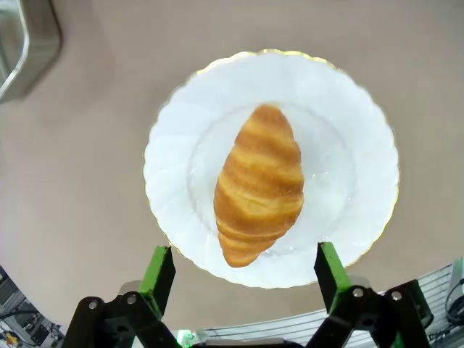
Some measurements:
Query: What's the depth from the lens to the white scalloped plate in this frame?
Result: 192mm
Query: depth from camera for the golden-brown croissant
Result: 178mm
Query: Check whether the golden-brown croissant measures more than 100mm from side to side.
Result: No
